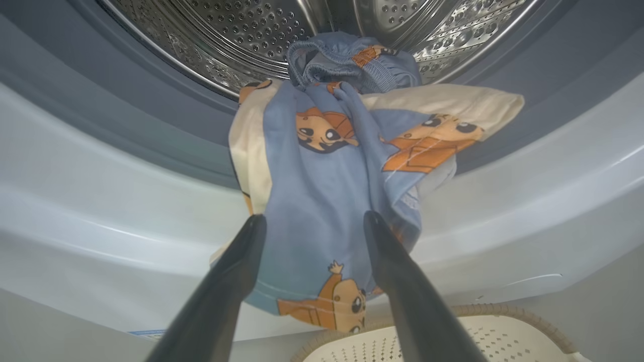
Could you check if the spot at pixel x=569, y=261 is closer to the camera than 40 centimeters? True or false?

true

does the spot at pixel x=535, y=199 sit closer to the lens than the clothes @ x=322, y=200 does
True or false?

false

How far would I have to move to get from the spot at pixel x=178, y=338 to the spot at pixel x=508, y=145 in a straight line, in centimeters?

about 17.9 centimeters

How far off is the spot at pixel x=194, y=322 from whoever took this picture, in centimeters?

about 5.9 centimeters

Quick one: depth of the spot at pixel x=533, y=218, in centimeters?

about 18.1 centimeters

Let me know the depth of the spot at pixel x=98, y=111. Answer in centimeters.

about 11.3 centimeters

